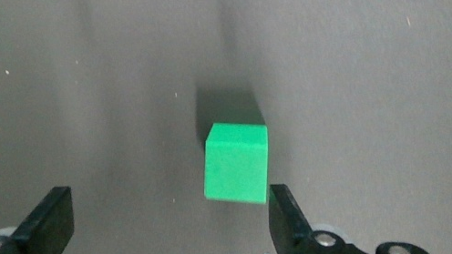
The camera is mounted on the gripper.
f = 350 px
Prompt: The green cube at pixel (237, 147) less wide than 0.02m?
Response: Nope

